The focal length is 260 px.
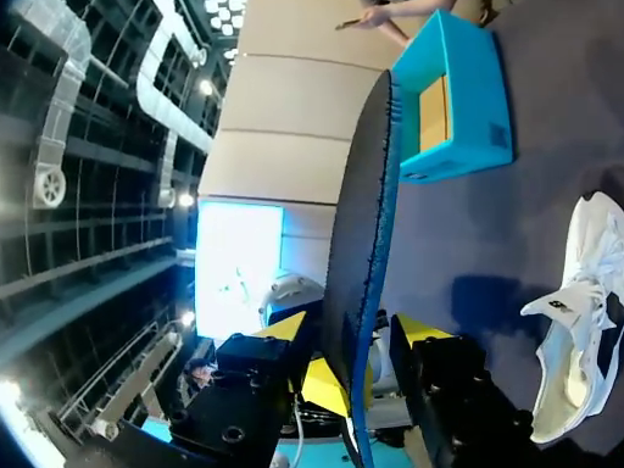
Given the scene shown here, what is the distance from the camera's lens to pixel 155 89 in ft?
12.378

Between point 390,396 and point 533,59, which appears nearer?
point 533,59

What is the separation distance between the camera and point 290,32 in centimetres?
190.1

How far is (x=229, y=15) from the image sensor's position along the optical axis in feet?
12.956

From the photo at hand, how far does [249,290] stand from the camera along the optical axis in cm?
182.2

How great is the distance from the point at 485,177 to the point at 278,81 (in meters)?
2.204

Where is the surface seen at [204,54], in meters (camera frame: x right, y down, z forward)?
(-2.959, -4.427, 4.936)

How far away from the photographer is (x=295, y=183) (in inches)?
78.10

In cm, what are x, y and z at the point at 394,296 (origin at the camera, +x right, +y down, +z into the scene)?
(27.9, 22.0, 83.7)

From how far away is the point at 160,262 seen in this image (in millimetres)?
5573

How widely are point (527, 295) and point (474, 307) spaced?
5.53 inches

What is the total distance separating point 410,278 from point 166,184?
19.968ft

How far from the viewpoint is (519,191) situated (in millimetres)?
316

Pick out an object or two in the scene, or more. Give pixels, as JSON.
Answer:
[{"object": "shoe", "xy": [584, 312]}, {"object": "insole", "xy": [365, 201]}]

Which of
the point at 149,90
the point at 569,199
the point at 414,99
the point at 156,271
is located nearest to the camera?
the point at 569,199

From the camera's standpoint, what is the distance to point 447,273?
1.730 ft

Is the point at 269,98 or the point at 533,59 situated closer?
the point at 533,59

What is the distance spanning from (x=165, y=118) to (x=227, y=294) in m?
4.570
